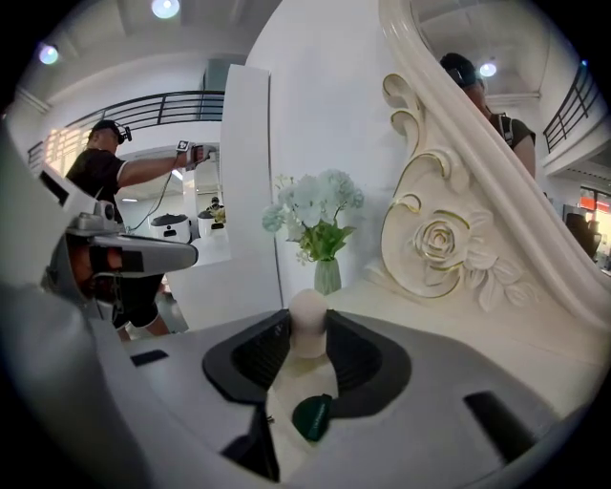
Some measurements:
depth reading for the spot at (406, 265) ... 17.4 centimeters
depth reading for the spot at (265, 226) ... 20.6 centimeters
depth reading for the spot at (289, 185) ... 19.5 centimeters
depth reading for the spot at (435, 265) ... 12.8 centimeters
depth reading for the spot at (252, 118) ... 60.8 centimeters
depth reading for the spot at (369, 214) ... 27.1 centimeters
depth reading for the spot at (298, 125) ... 43.2 centimeters
